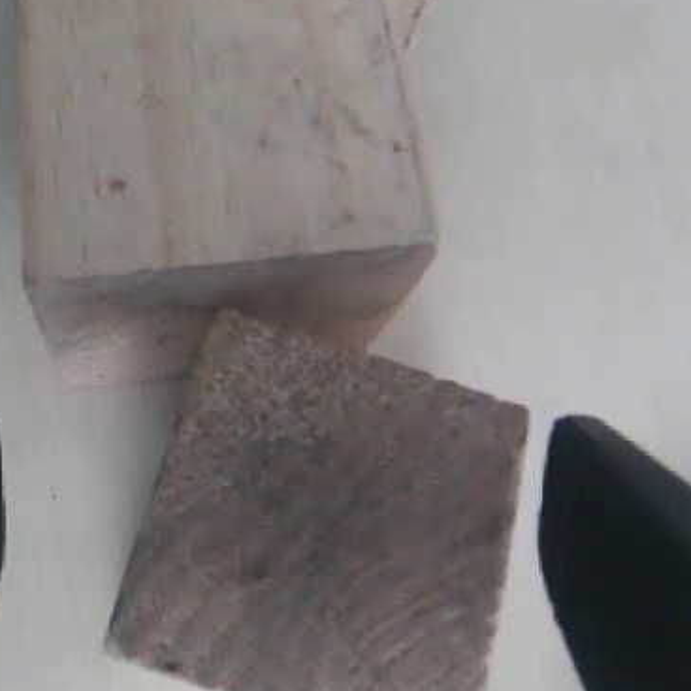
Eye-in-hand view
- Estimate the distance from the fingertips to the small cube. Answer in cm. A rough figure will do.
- 1 cm
